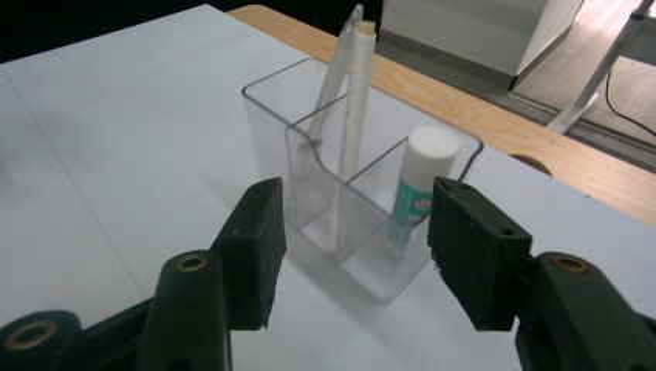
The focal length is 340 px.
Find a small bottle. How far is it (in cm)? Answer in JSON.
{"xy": [433, 144], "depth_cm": 16.9}
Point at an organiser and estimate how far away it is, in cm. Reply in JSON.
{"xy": [338, 211], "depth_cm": 18.5}
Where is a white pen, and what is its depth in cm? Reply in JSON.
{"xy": [362, 45], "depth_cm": 17.7}
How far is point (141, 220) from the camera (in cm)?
26.1
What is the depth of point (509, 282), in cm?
7.2
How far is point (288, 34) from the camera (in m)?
0.528
